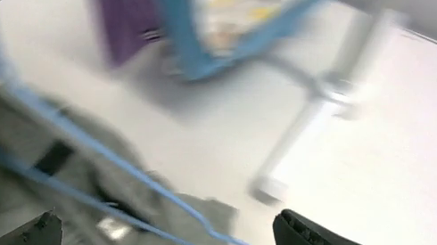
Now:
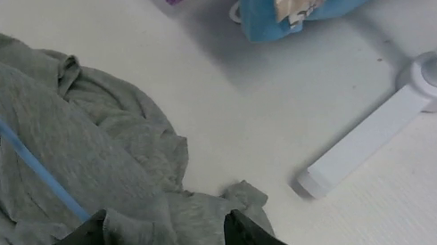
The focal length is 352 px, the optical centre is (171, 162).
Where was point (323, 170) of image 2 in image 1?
[275, 175]
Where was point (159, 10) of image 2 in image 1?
[104, 76]
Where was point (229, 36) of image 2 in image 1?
[169, 87]
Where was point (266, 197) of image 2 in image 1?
[234, 207]
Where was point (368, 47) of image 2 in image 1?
[282, 77]
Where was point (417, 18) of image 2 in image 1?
[310, 51]
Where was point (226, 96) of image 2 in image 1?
[178, 133]
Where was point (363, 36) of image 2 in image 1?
[275, 69]
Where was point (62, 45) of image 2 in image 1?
hidden
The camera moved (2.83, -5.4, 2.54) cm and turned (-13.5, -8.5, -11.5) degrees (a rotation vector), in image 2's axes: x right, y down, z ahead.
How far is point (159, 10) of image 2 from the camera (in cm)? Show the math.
Match in image 1: (104, 76)
Lens distortion: small
With the camera's turn undone = (104, 76) rotated by (13.5, 8.5, 11.5) degrees = (182, -24)
Parallax in y = -24 − 10 = -34 px
Pixels from centre = -24 − 162 = -186 px
Depth = (focal length × move down − pixels from centre × move ahead) / parallax = (352 × (-5.4) − (-186) × 2.54) / (-34) = (-1900.8 − (-472.44)) / (-34) = -1428.36 / (-34) = 42.0 cm
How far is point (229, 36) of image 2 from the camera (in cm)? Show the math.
Match in image 1: (169, 87)
Lens distortion: small
With the camera's turn undone = (169, 87) rotated by (13.5, 8.5, 11.5) degrees = (249, -1)
Parallax in y = -1 − 36 = -37 px
Pixels from centre = -1 − 162 = -163 px
Depth = (focal length × move down − pixels from centre × move ahead) / parallax = (352 × (-5.4) − (-163) × 2.54) / (-37) = (-1900.8 − (-414.02)) / (-37) = -1486.78 / (-37) = 40.2 cm
